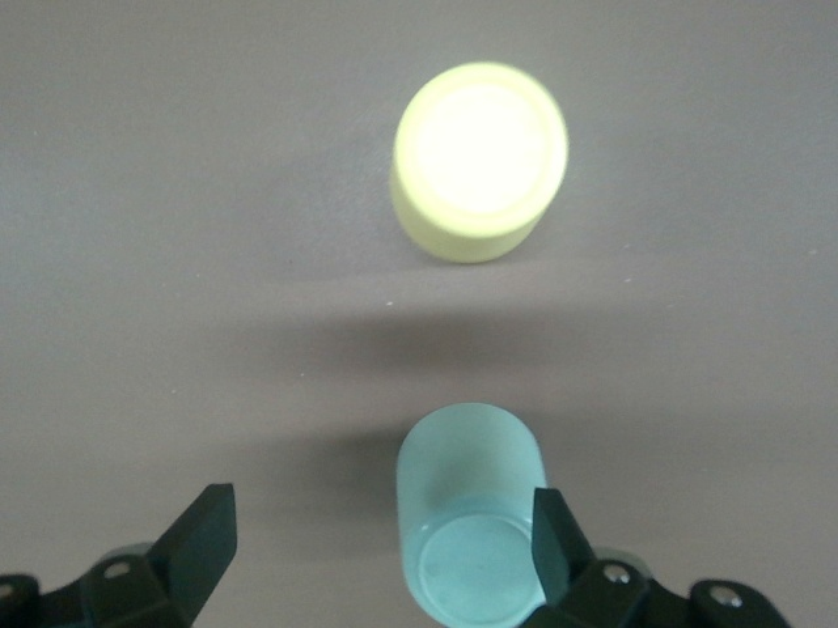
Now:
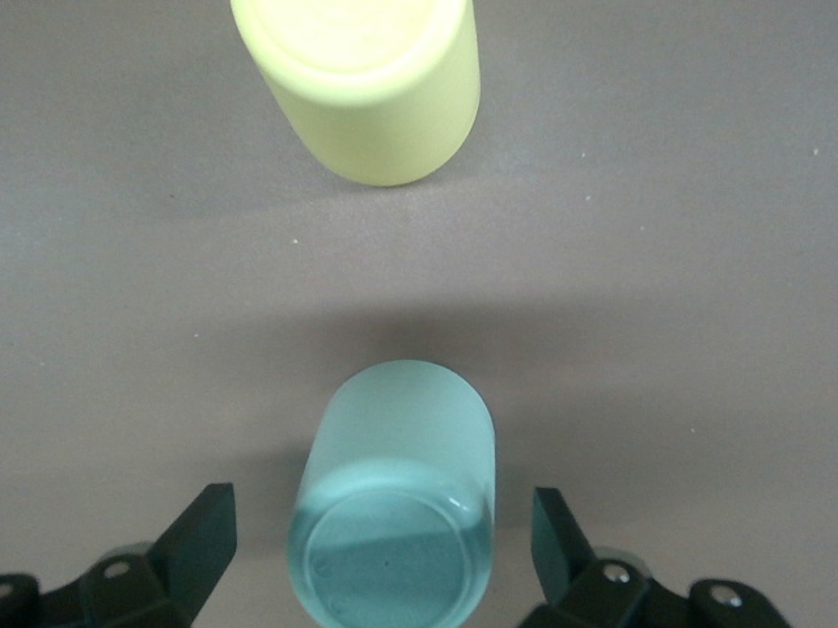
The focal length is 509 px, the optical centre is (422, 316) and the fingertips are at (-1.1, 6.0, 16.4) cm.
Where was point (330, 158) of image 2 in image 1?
[428, 246]
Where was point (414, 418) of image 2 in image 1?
[486, 452]
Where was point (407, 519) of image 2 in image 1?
[494, 533]
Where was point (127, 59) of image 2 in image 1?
[264, 151]
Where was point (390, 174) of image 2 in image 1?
[472, 258]
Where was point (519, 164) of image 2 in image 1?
[574, 251]
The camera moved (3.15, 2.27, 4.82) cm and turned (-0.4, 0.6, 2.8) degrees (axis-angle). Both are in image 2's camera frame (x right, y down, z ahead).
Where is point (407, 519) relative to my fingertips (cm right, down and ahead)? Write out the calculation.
Same point in image 1: (494, 533)
Lens distortion: small
With the camera's turn undone = (494, 533) rotated by (0.4, -0.6, -2.8) degrees = (499, 525)
Parallax in x = 499 - 407 = 92 px
Pixels from centre = 499 - 422 = 77 px
Depth = (focal length * move right - pixels from centre * move ahead) / parallax = (509 * 3.15 - 77 * 4.82) / 92 = (1603.35 - 371.14) / 92 = 1232.21 / 92 = 13.4 cm
Right of the camera = (x - centre x) * depth / focal length = (407 - 422) * 13.4 / 509 = -0.4 cm
Down from the camera = (y - centre y) * depth / focal length = (519 - 316) * 13.4 / 509 = 5.3 cm
Offset = (right, down, depth) - fingertips = (-0.4, 5.3, 13.4) - (-1.1, 6.0, 16.4) = (0.7, -0.7, -3.0) cm
Between the fingers? maybe
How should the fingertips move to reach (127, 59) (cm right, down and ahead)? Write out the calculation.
Same point in image 1: (264, 151)
Lens distortion: small
With the camera's turn undone = (264, 151) rotated by (0.4, -0.6, -2.8) degrees = (250, 155)
Parallax in x = 250 - 127 = 123 px
Pixels from centre = 250 - 422 = -172 px
Depth = (focal length * move right - pixels from centre * move ahead) / parallax = (509 * 3.15 - (-172) * 4.82) / 123 = (1603.35 - (-829.04)) / 123 = 2432.39 / 123 = 19.8 cm
Right of the camera ≈ -11.6 cm
Down from the camera ≈ -10.1 cm
Offset = (right, down, depth) - fingertips = (-11.6, -10.1, 19.8) - (-1.1, 6.0, 16.4) = (-10.5, -16.1, 3.4) cm
Between the fingers? no
